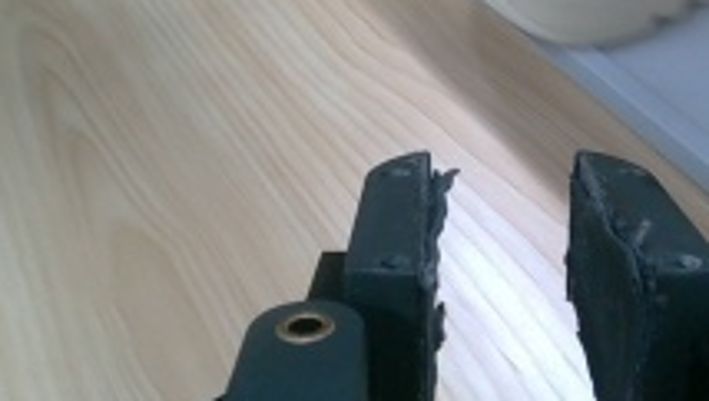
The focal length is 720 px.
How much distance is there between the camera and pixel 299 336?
7.3 cm

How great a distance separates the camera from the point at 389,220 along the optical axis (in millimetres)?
88

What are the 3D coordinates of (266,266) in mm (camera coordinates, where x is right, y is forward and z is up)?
(-29, 252, -22)

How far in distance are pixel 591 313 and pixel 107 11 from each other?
0.324 meters

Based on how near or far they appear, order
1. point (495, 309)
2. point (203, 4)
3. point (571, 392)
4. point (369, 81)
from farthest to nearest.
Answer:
point (203, 4) > point (369, 81) > point (495, 309) > point (571, 392)

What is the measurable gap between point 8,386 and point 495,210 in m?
0.168

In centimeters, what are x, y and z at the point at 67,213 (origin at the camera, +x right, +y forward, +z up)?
(-10.6, 28.7, -0.5)

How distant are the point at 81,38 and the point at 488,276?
0.232 m

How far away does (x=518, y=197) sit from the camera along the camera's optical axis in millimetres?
244

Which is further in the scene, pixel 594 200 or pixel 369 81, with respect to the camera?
pixel 369 81

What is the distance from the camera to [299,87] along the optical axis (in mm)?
300

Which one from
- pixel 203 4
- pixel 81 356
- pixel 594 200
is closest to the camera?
pixel 594 200

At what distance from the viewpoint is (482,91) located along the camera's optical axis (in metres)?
0.277

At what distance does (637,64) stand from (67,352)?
0.728 feet

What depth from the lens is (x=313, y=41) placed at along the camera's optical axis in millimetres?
315

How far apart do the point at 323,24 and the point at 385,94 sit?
56mm

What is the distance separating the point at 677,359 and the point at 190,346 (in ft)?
0.623

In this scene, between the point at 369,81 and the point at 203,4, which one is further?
the point at 203,4

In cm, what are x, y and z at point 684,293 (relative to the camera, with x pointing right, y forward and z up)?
(3.4, 7.1, -1.0)

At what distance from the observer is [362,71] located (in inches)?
11.69

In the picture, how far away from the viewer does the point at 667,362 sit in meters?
0.074

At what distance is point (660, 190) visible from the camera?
0.088 meters

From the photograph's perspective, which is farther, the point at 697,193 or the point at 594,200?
the point at 697,193
